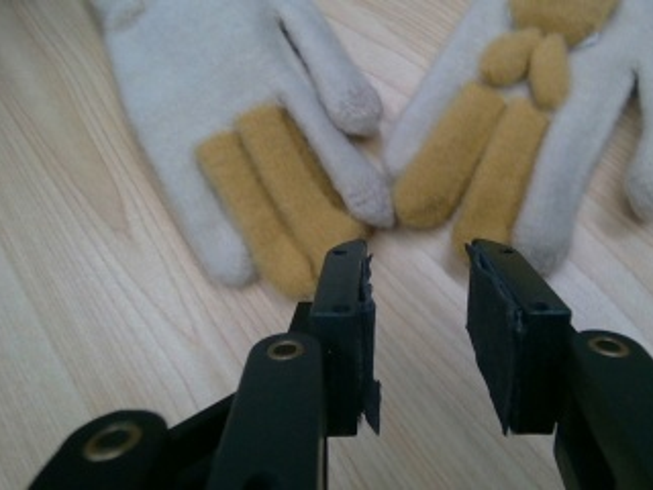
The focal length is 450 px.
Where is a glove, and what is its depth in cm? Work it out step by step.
Position in the image: (241, 178)
Edges: (154, 169), (358, 74)
Apparent size = sqrt((358 - 154)^2 + (169 - 74)^2) = 225 px
Physical size ≈ 8.4 cm
Distance from the camera = focal length * physical size / apparent size = 450 * 8.4 / 225 = 16.8 cm
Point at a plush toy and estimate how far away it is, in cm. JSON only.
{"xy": [466, 141], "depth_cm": 16.1}
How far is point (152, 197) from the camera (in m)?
0.169
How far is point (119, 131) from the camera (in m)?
0.182
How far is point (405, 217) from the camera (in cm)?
15.3
